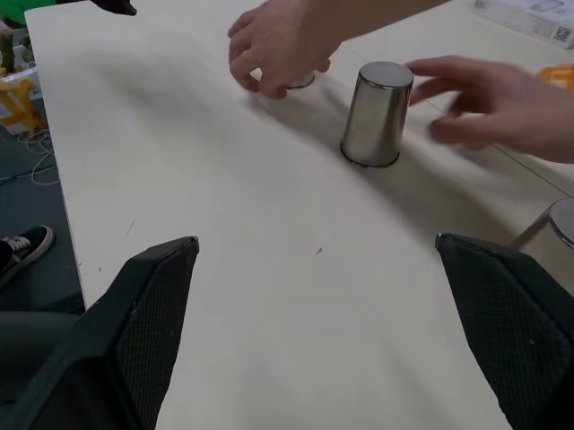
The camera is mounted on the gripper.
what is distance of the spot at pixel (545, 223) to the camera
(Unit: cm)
19.9cm.
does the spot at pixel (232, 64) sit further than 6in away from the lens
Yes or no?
Yes.
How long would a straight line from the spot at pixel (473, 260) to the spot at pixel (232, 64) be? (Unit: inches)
13.3in.
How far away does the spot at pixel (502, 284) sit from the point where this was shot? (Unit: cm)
7.3cm.
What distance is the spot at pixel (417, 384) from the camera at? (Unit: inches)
7.3in.
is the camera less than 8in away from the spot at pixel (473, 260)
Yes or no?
Yes.
